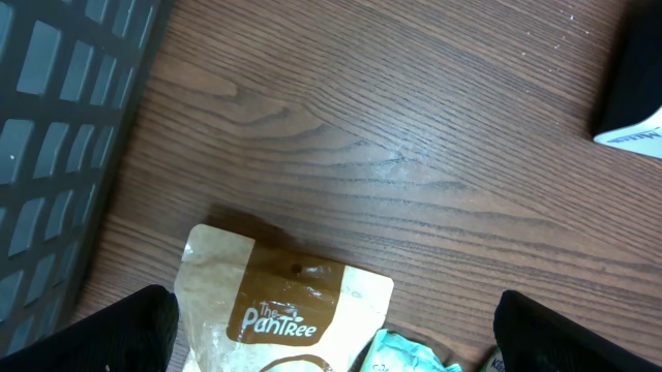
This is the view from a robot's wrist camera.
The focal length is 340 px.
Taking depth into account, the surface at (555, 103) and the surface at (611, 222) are four inches apart.
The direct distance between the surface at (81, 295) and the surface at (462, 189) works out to twelve inches.
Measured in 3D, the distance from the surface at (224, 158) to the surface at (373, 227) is five inches.
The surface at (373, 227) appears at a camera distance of ten inches.
